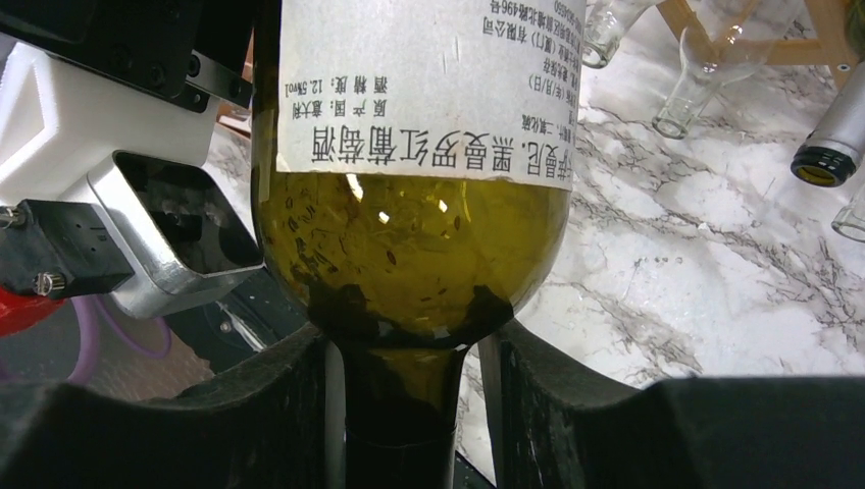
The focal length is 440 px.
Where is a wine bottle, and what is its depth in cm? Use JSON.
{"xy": [415, 101], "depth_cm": 7.5}
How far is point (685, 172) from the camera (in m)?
0.405
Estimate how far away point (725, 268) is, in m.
0.393
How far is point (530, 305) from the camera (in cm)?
42.4
